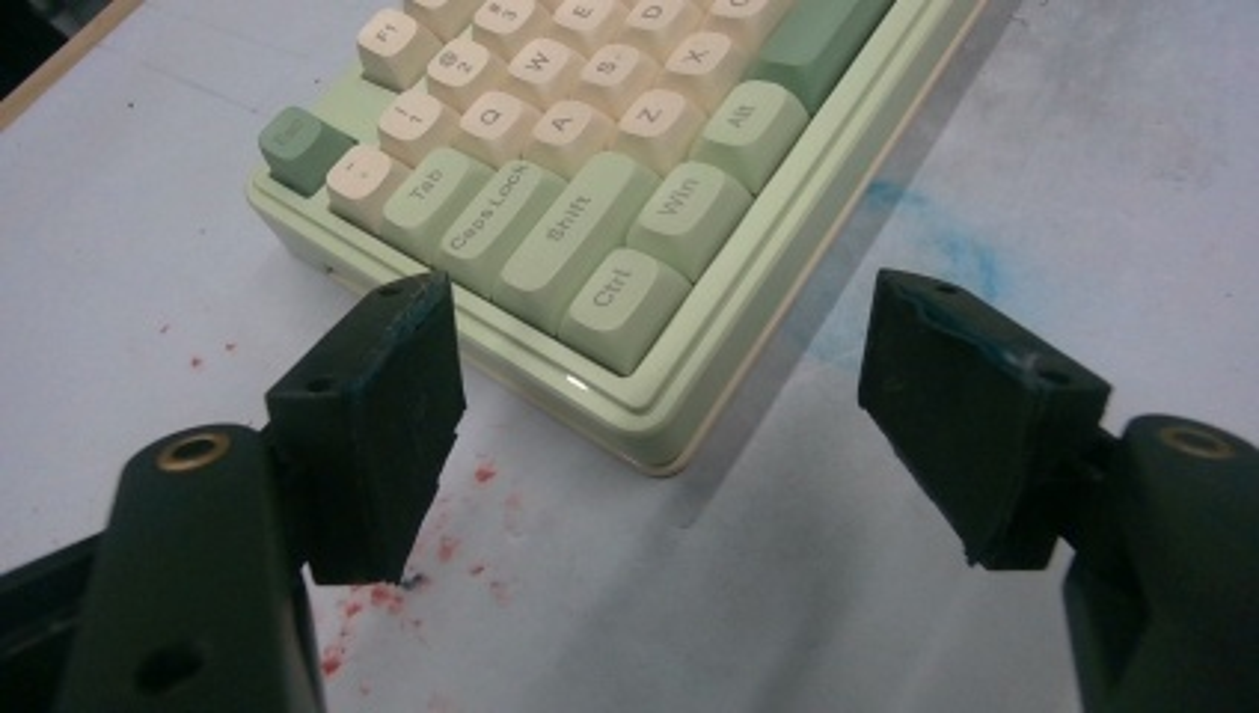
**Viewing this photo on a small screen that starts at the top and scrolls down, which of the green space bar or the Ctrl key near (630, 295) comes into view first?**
the green space bar

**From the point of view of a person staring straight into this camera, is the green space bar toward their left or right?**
left

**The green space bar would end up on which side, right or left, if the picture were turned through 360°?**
right

